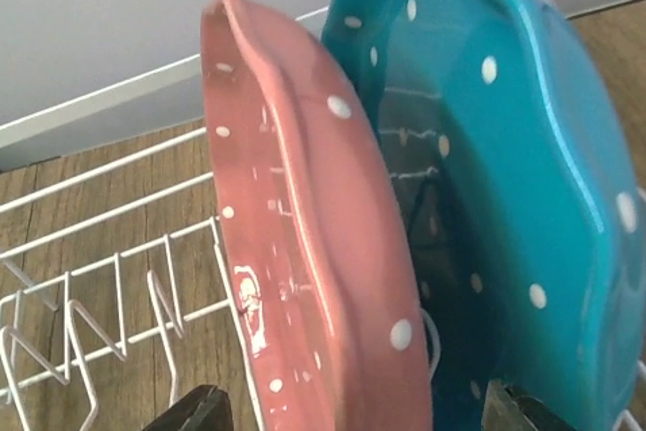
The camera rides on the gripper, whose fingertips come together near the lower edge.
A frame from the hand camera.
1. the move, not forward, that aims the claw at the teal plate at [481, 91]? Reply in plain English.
The alignment correction needed for the teal plate at [481, 91] in the gripper's frame is 3.4 centimetres right and 4.4 centimetres up.
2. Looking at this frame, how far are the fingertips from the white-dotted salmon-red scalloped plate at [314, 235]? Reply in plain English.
The distance from the fingertips to the white-dotted salmon-red scalloped plate at [314, 235] is 3.5 centimetres.
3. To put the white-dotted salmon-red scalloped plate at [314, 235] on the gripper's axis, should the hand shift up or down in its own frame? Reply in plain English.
In the gripper frame, the vertical direction toward the white-dotted salmon-red scalloped plate at [314, 235] is up.
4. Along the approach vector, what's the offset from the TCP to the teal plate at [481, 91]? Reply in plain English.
Counting only the direction the gripper points, the teal plate at [481, 91] is ahead of the jaw tips by 7.5 centimetres.
